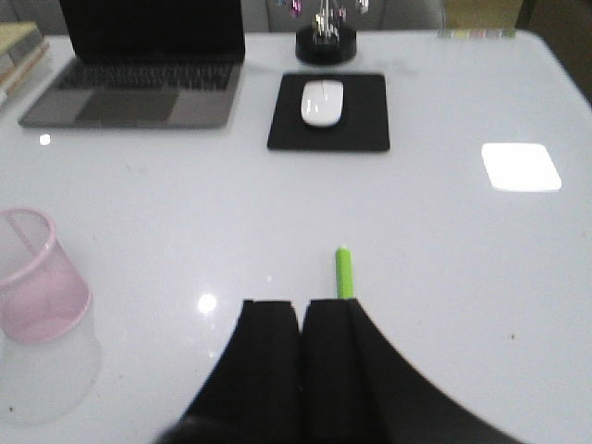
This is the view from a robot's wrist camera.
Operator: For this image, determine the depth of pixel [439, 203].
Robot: 52 cm
